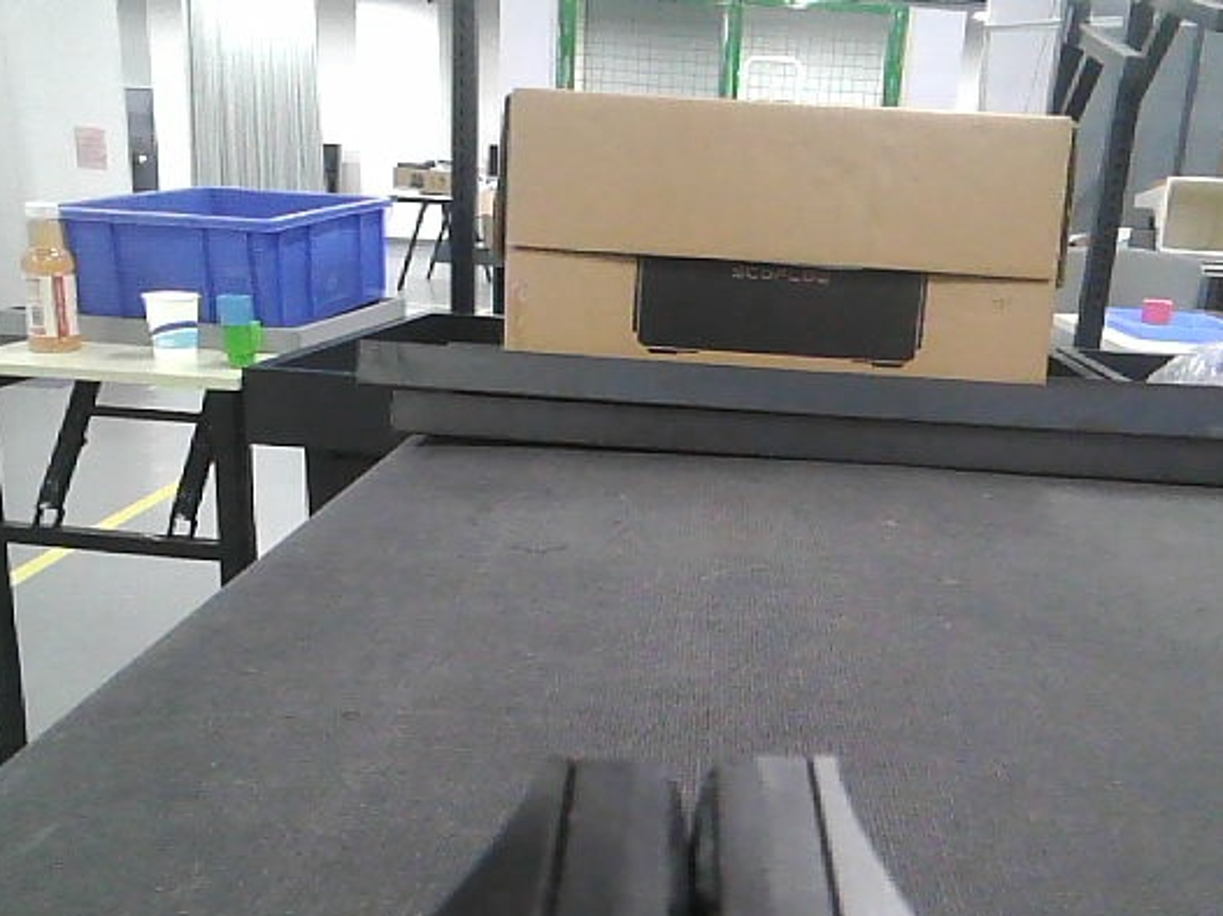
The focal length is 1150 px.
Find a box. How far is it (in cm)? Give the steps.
Position in the image: (677, 231)
Endpoints: (504, 221), (1058, 250)
Apparent size = √((1058 - 504)² + (250 - 221)²) = 555 px
True size ≈ 46.6 cm
Depth = focal length · true size / apparent size = 1150 · 46.6 / 555 = 96.6 cm
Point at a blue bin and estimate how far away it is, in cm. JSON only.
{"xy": [305, 254], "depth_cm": 162.2}
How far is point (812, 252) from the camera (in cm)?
95.1
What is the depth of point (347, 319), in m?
1.744
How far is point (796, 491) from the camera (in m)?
0.888
